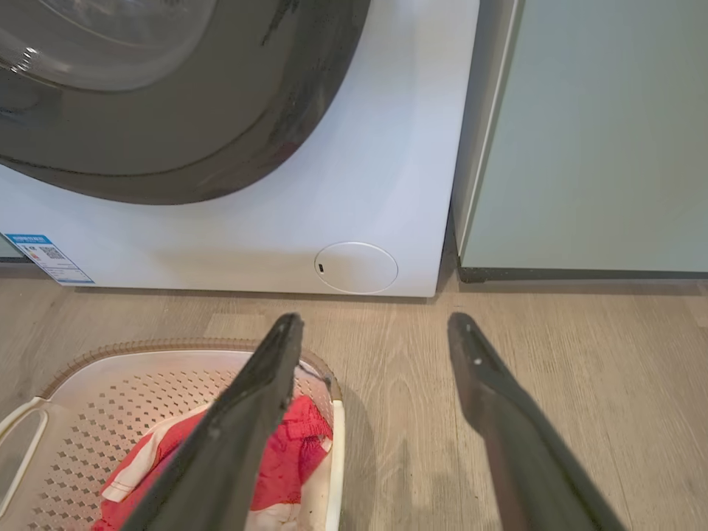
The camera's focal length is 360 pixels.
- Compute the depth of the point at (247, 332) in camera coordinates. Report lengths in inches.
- 21.4 in
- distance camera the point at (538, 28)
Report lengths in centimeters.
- 26.2 cm
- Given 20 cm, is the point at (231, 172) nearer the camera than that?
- no
